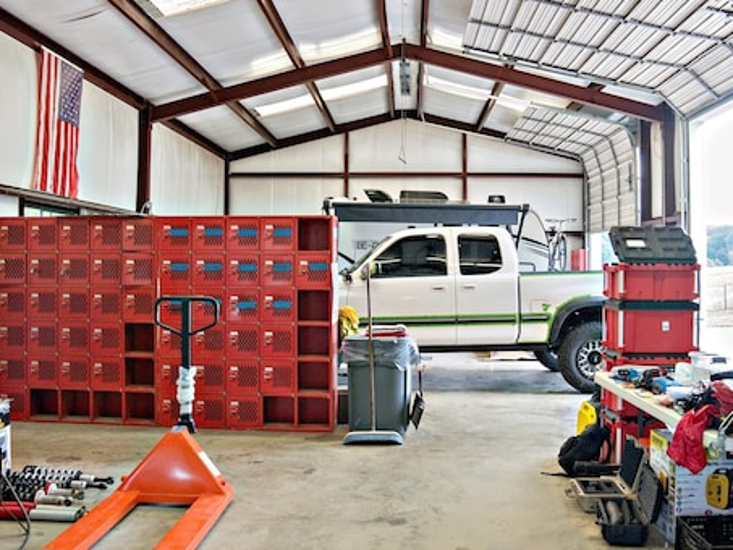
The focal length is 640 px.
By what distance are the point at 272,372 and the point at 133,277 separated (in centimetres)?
169

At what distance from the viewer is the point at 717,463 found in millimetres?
3235

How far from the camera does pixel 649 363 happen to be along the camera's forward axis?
4811mm

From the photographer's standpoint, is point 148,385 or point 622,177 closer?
point 148,385

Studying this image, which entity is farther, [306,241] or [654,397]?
[306,241]

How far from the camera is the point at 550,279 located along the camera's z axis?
7922 mm

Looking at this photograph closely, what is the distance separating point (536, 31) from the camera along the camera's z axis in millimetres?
8645

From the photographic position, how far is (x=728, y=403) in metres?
3.01

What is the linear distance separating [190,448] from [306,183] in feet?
40.2

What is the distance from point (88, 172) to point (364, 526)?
7883 mm

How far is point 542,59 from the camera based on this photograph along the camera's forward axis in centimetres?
963

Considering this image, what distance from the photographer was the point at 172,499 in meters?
4.17

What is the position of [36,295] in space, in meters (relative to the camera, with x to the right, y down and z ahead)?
(-3.34, 0.20, 6.57)

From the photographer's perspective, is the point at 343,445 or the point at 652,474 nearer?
the point at 652,474

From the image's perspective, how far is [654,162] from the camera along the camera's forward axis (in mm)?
10607

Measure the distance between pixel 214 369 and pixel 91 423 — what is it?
1.38 metres

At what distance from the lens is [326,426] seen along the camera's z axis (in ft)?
20.6

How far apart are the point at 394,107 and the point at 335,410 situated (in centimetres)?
1066

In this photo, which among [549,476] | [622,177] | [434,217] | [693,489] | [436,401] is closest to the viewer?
[693,489]

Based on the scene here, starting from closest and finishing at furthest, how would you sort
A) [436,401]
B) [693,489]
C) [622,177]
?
1. [693,489]
2. [436,401]
3. [622,177]

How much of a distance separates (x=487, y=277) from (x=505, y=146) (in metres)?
8.75

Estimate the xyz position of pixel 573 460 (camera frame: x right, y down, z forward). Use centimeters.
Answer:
(151, 135, 469)

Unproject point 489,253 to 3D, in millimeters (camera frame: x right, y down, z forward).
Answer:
(1542, -276, 7971)
